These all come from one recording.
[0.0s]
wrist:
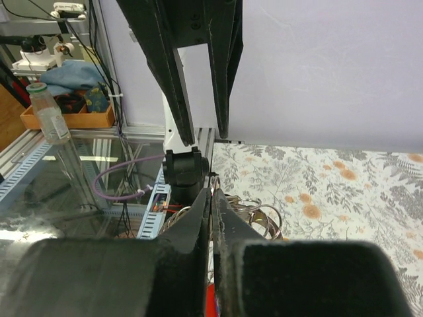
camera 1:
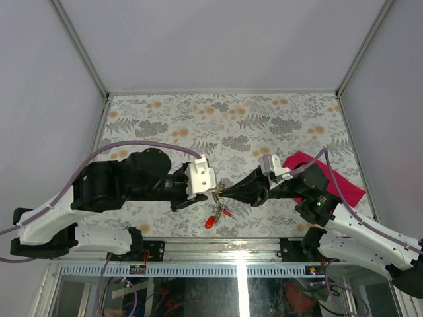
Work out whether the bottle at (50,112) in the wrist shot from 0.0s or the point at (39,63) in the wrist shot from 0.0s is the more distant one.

The point at (39,63) in the wrist shot from 0.0s sits farther back.

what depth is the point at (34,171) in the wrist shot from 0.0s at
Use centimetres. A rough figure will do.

Roughly 66 centimeters from the viewpoint.

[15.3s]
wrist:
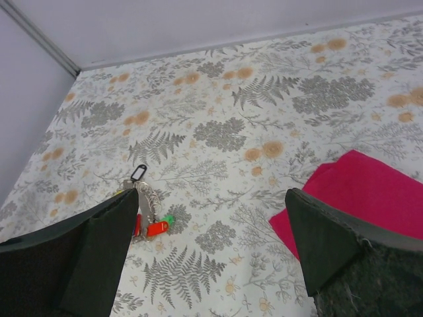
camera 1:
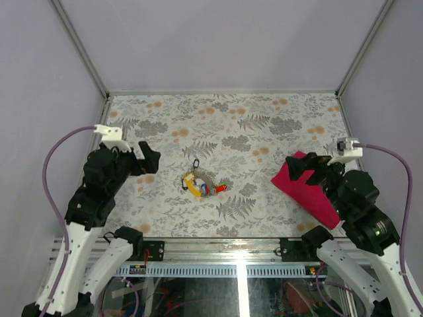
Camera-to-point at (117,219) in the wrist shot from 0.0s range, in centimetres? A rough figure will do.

Approximately 55 centimeters.

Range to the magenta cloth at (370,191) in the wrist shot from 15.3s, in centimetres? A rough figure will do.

The camera is 38 centimeters from the magenta cloth at (370,191) in the wrist shot from 15.3s.

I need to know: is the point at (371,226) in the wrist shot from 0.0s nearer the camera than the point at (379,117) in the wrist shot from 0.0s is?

yes

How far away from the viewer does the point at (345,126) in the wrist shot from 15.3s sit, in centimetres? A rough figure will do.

48 centimeters or so.

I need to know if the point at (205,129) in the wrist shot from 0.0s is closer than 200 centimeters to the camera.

yes

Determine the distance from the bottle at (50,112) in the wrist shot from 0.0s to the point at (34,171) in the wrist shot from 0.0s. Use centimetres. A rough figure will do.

Around 16 centimeters.

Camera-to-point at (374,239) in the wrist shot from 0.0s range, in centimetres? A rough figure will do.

The camera is 52 centimeters from the point at (374,239) in the wrist shot from 0.0s.

